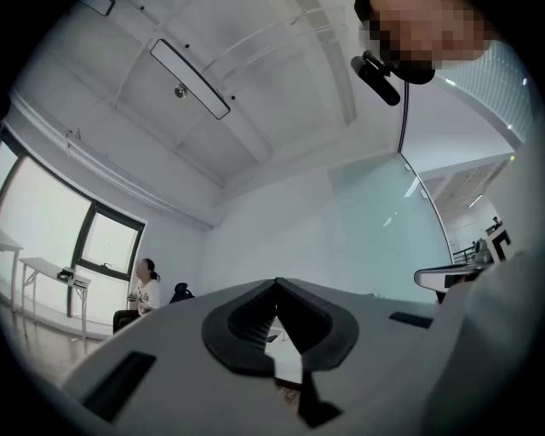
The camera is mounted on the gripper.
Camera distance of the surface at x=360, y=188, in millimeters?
1135
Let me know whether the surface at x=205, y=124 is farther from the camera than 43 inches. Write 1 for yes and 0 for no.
1
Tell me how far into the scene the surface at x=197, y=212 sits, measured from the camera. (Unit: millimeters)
1869
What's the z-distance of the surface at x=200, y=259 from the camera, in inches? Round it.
82
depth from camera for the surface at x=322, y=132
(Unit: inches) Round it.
76
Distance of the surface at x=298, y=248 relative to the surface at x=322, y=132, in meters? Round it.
2.02
